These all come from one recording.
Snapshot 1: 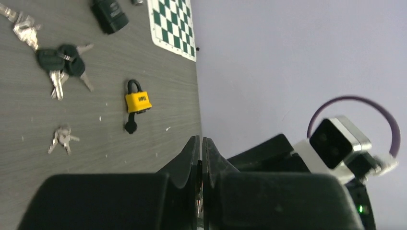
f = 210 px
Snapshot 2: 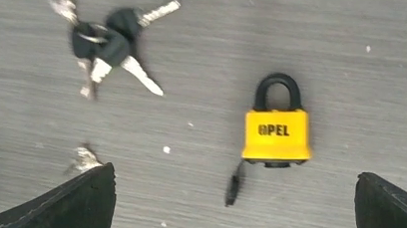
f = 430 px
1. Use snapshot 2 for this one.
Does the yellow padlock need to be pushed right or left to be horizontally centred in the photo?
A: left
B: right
A
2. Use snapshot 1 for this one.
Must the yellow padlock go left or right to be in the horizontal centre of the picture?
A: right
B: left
A
